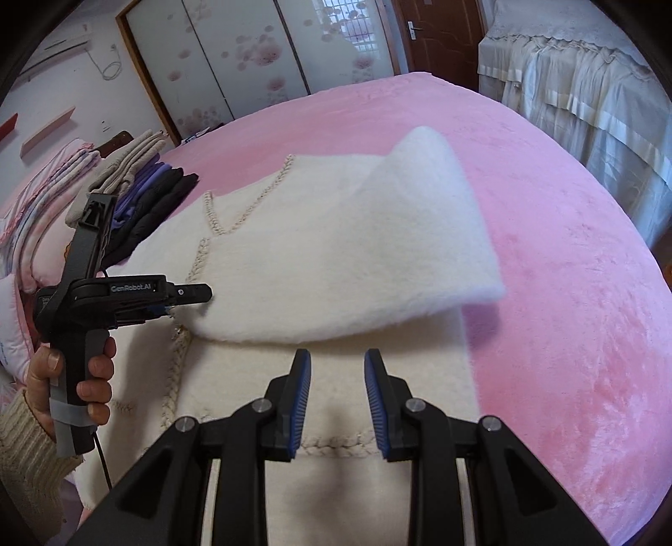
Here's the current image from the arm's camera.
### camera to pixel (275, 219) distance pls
Maybe 313 mm.

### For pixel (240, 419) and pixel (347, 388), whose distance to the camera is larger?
Looks like pixel (347, 388).

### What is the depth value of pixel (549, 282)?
Around 166 mm.

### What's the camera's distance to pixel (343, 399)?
Looks like 159 mm.

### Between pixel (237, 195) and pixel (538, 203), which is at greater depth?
Pixel (237, 195), I'd say.

